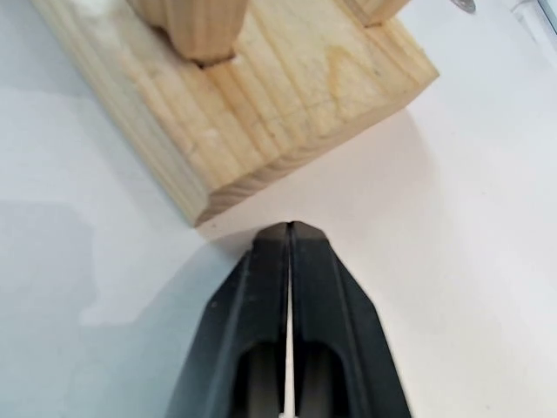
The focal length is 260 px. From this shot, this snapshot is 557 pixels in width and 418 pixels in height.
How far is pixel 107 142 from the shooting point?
8.4cm

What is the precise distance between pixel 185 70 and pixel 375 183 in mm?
94

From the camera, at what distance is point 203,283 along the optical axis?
8.3cm

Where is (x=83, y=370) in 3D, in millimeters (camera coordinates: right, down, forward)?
(-51, 38, 67)

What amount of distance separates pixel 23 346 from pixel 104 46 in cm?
7.7

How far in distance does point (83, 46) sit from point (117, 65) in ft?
0.067

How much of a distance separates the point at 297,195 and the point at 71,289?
7.8cm

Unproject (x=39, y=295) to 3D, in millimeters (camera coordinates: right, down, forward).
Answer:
(-63, 19, 68)

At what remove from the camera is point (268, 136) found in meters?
0.077

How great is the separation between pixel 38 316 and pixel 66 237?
0.069ft

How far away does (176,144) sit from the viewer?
0.067m

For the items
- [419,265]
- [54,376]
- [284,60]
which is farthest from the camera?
[419,265]

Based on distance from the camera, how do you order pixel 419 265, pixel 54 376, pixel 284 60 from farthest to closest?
pixel 419 265, pixel 284 60, pixel 54 376

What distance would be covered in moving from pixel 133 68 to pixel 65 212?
4.4cm

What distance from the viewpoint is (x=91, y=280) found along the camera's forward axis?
2.88 inches

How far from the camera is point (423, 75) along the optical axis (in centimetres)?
12.8

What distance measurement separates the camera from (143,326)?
74mm

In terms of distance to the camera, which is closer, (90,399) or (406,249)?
(90,399)

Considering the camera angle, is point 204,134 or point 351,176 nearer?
point 204,134

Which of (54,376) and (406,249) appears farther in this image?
(406,249)

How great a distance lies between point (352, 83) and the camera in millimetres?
102

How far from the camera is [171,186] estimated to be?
0.082 m

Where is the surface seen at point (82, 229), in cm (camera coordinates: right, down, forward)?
(-5.7, 0.2, 7.6)
